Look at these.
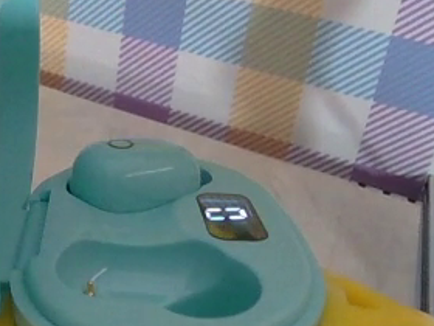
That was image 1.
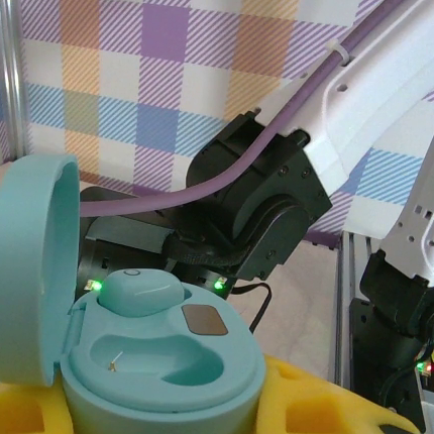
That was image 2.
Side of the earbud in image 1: left.
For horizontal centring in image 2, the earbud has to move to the right.
